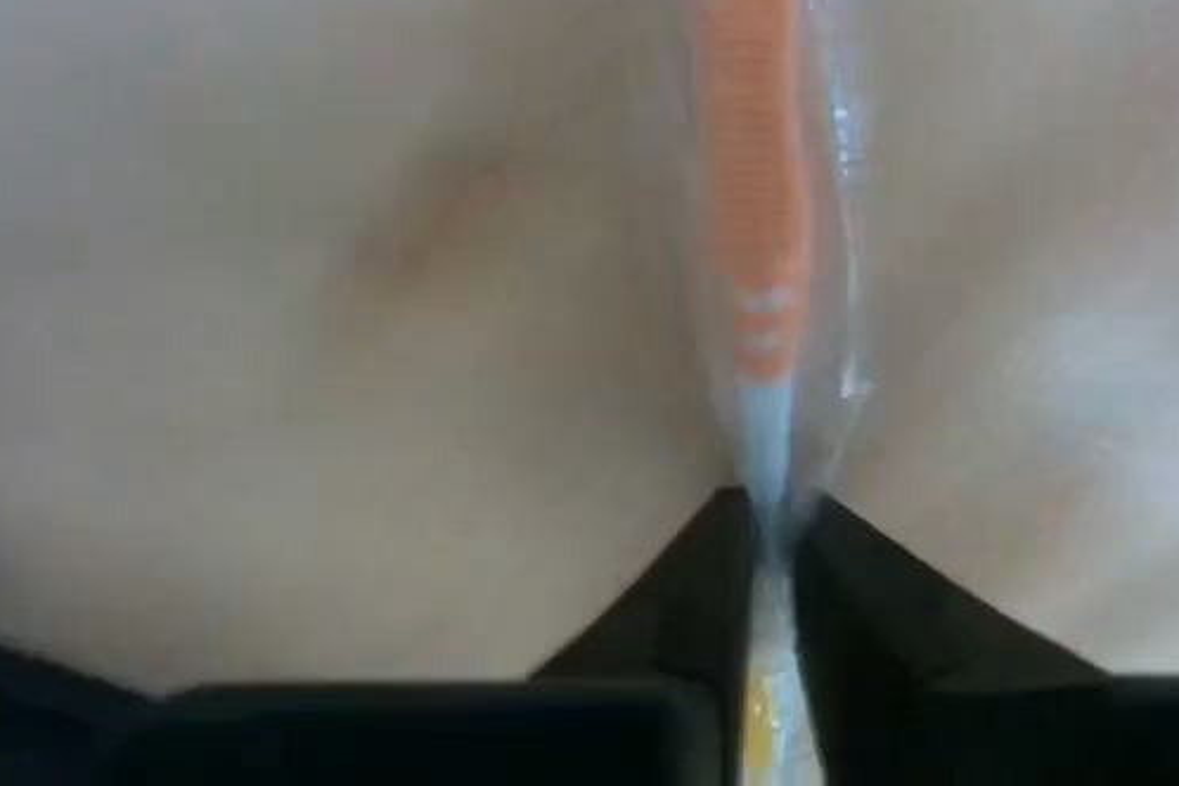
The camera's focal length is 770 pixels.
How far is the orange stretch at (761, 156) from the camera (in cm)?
8.7
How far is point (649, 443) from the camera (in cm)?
10.2
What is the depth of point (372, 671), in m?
0.119
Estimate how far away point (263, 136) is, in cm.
7.8
